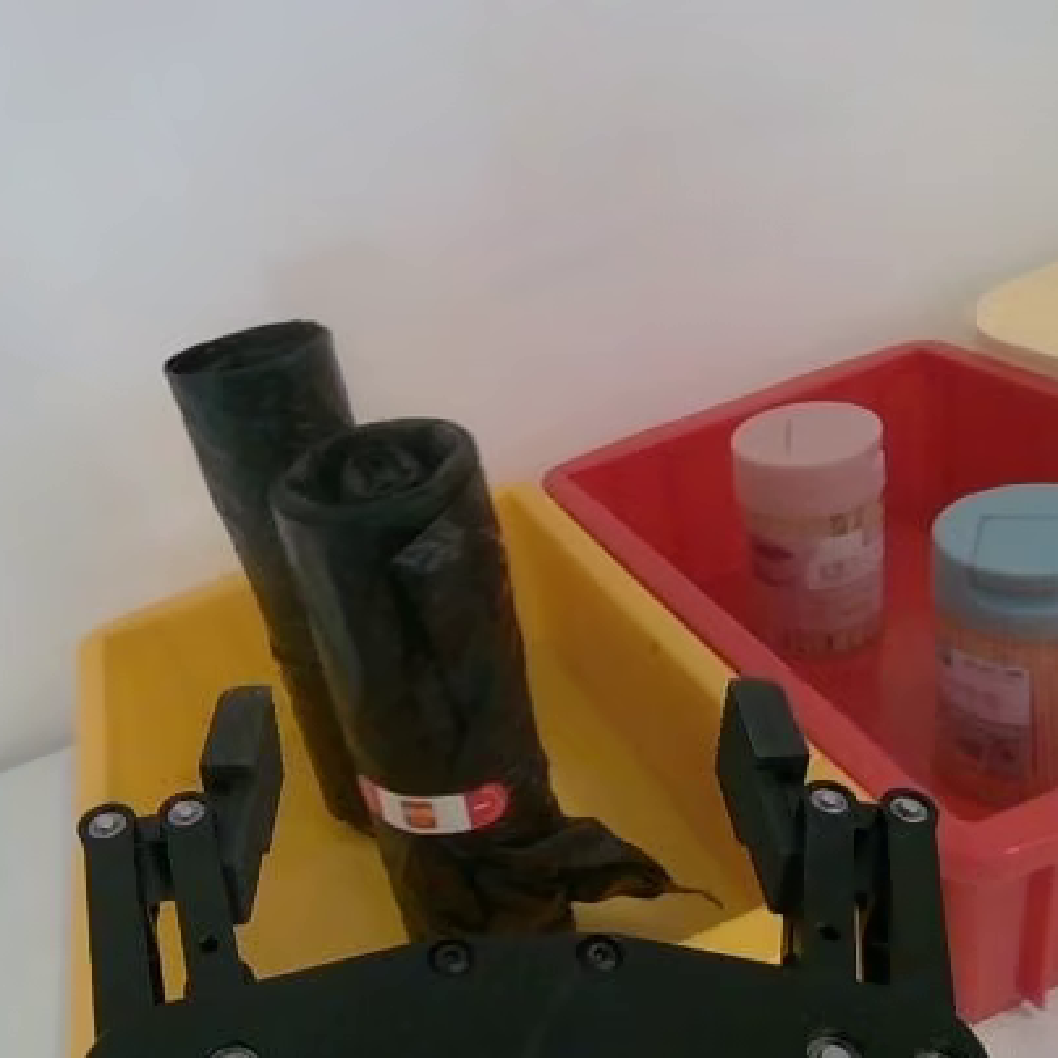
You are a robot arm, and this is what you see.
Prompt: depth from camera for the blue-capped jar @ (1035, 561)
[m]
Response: Depth: 0.272 m.

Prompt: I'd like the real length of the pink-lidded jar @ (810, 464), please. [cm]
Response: I'd put the pink-lidded jar @ (810, 464) at 9.3 cm.

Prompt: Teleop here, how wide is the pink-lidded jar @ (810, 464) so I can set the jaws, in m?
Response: Around 0.046 m across.

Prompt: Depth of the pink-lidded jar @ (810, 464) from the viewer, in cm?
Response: It's roughly 34.9 cm from the lens.

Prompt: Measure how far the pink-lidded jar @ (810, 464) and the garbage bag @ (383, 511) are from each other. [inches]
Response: roughly 8.4 in

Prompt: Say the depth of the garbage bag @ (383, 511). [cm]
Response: Roughly 18.6 cm.

